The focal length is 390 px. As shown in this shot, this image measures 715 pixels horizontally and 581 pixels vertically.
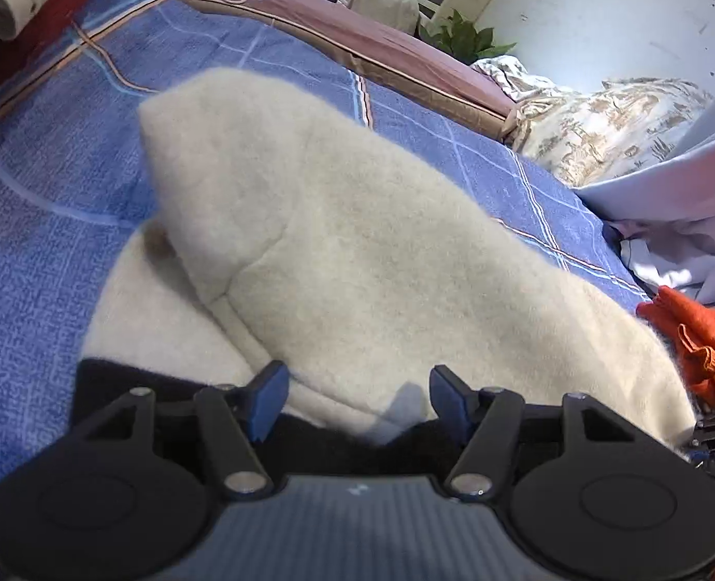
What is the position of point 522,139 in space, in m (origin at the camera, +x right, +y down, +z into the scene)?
(0.533, -0.484, 1.095)

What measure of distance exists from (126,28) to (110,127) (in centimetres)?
15.5

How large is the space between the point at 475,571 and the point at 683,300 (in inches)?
21.99

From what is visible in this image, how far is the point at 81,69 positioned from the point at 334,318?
0.280 m

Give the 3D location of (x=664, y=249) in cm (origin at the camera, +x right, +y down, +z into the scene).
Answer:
(67.7, -8.4, 64.8)

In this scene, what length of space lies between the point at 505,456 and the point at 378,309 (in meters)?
0.095

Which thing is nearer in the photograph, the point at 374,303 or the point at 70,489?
the point at 70,489

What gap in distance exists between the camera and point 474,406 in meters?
0.101

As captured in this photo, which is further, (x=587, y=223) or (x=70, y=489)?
(x=587, y=223)

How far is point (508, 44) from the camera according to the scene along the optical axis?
1.887m

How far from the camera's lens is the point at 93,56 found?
0.218m

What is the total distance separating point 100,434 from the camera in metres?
0.071

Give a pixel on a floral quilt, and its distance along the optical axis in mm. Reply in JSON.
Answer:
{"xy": [602, 121], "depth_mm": 915}

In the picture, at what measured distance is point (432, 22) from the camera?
2092 mm

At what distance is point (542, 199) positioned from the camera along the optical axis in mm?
583

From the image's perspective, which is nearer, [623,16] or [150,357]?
[150,357]

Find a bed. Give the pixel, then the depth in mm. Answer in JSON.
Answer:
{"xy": [31, 234], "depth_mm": 142}

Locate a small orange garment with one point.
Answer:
(700, 350)

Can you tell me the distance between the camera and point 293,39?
0.474 meters

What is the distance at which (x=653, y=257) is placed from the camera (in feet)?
2.111

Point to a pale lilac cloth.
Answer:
(690,194)

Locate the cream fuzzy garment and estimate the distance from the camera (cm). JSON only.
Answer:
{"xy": [354, 257], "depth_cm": 15.7}
